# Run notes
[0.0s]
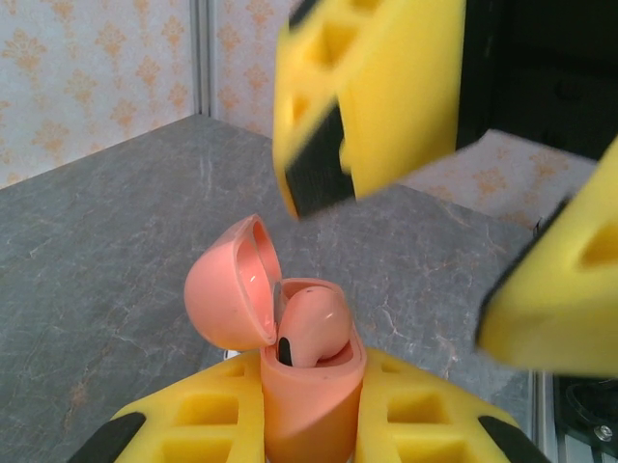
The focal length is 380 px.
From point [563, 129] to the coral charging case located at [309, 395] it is 9.6 cm.
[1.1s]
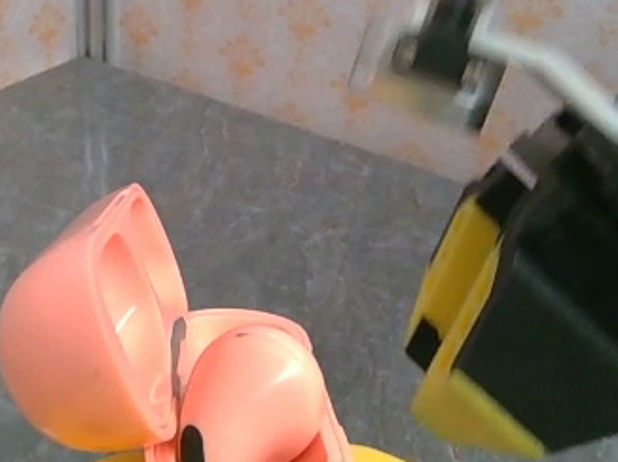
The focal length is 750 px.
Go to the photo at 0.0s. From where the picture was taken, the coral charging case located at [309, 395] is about 6.7 cm away.
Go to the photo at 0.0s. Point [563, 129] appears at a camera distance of 10.2 cm.
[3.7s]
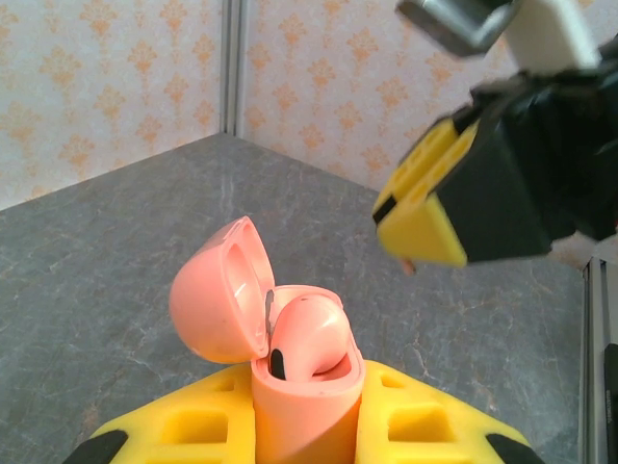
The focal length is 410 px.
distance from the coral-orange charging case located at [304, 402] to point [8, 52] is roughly 62.5 cm
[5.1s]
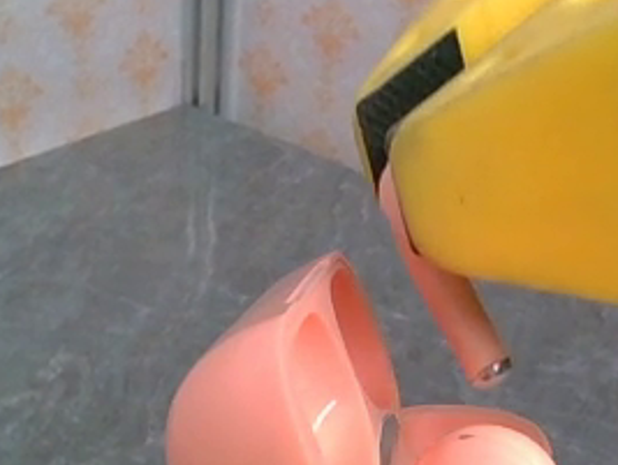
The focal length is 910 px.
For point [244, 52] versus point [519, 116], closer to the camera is point [519, 116].
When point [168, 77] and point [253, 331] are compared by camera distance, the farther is point [168, 77].
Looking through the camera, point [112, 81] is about 84.0 cm away.
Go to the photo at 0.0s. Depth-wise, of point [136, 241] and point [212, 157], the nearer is point [136, 241].
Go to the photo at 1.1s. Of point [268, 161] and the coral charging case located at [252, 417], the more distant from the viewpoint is point [268, 161].
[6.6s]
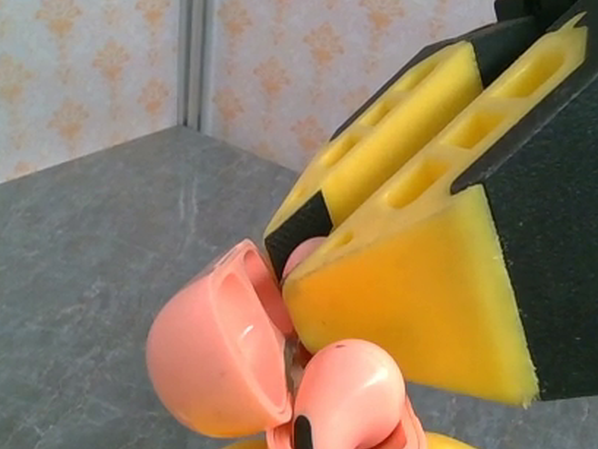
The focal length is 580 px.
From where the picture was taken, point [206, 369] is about 6.5 cm away.
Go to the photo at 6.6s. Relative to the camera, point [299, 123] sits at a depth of 81.8 cm.
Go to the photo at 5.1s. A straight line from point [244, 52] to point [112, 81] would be 12.9 cm long.
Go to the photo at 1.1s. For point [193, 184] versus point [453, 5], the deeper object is point [193, 184].
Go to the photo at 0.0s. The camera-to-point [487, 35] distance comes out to 8.9 cm.
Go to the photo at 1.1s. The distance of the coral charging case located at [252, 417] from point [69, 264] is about 2.4 cm.
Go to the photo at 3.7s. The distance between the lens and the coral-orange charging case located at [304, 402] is 6.6 cm.
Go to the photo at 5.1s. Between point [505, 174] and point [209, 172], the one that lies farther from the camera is point [209, 172].
